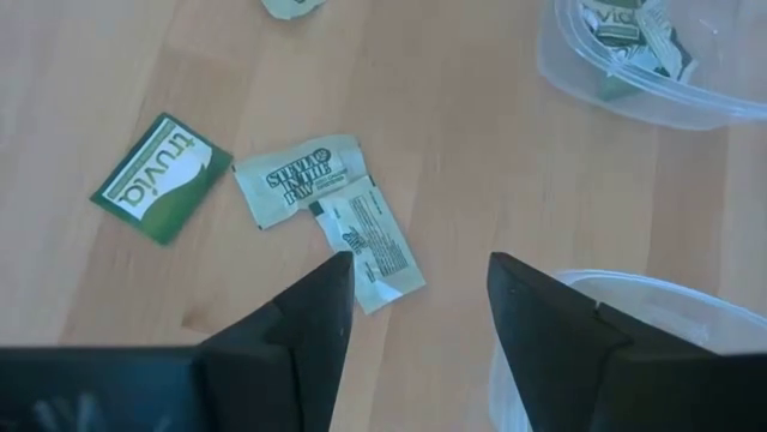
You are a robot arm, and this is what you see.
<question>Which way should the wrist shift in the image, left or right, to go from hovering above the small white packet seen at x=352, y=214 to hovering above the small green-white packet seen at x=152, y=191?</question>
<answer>left</answer>
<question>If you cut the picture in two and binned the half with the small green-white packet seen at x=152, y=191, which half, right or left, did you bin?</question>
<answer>left</answer>
